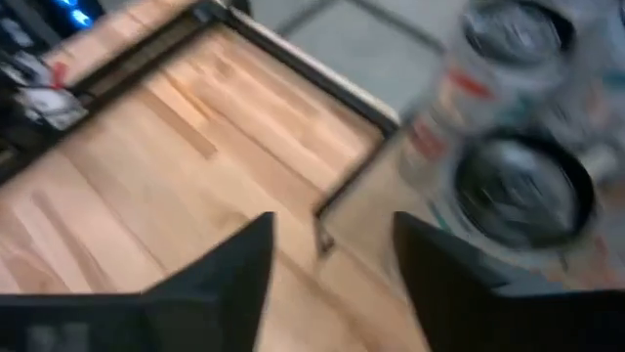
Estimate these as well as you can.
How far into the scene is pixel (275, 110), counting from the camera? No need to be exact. Pixel (275, 110) has a depth from the camera of 51 cm.
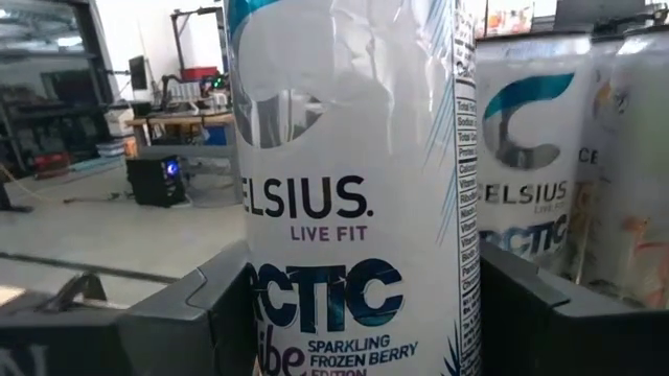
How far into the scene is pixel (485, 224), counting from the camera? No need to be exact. Pixel (485, 224) has a depth from the camera of 14 cm.
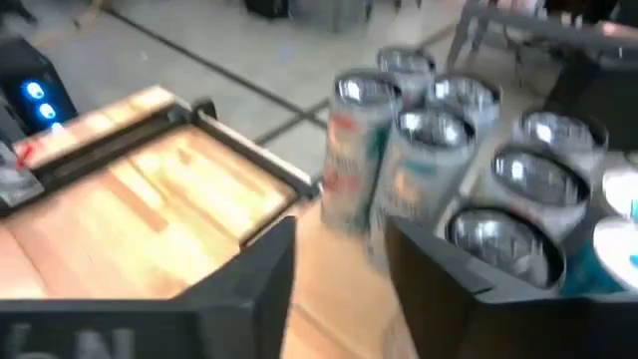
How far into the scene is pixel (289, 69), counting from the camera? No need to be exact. Pixel (289, 69) has a depth from the camera of 263 cm.
